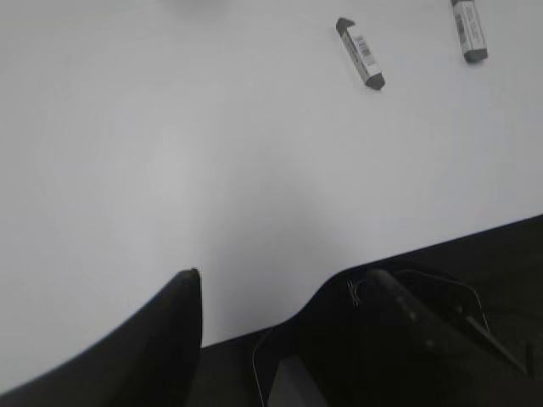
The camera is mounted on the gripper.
In the photo, does the rectangular eraser @ [365, 61] appear to the left of the hand? No
How far away along the pointing direction is the rectangular eraser @ [365, 61] from the gripper fingertips (meters)? Tell me briefly. Around 0.244 metres to go.
Should the gripper go up or down in the onboard camera view so it's aimed squarely at the rectangular eraser @ [365, 61]? Answer in a sentence. That's a move up.
